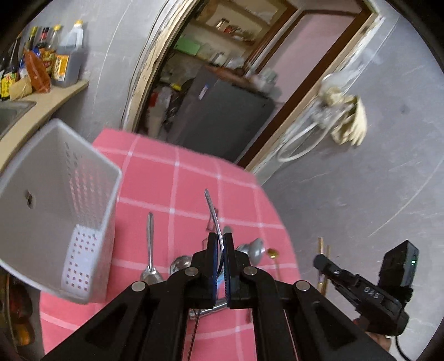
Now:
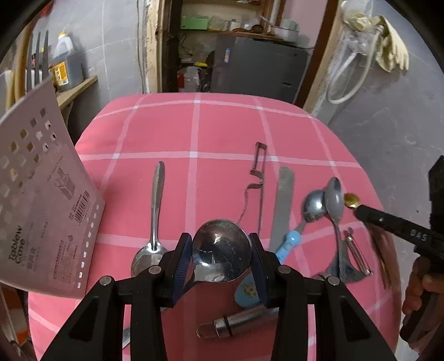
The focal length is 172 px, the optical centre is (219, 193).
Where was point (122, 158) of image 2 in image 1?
[122, 202]
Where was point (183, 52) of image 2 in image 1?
[165, 69]
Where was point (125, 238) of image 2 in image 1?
[131, 263]
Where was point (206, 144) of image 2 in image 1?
[181, 204]
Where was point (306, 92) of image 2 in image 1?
[261, 145]
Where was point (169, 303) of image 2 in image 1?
on the gripper
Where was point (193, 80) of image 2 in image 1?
[164, 102]
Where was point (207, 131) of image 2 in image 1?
[182, 193]
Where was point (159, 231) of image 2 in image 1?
[153, 260]
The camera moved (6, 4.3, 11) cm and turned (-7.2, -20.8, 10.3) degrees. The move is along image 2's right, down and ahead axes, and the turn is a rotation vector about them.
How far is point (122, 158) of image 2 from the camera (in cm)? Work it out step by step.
Match in image 1: (122, 202)
Lens distortion: too large to triangulate
Depth ≈ 18.6 cm
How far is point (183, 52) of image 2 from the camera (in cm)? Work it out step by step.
Match in image 1: (165, 69)
Lens distortion: too large to triangulate
Depth ≈ 130.1 cm
